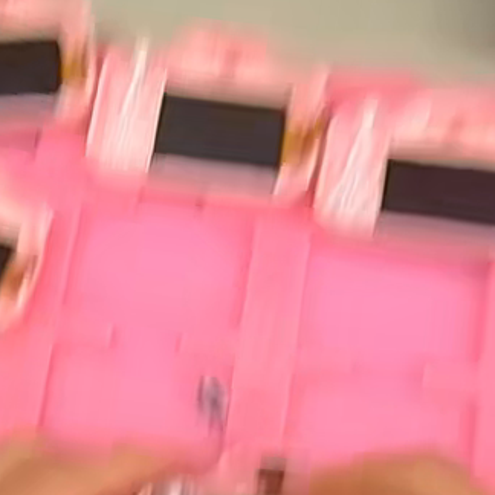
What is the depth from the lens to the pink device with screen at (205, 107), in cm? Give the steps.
Edge pixels: (89, 118), (323, 116)
True size across the line of sight ≈ 8.7 cm
Size in the image = √((323 - 89)² + (118 - 116)²) = 234 px
Focal length ≈ 960 px
Distance from the camera = focal length · true size / size in the image = 960 · 8.7 / 234 = 35.7 cm
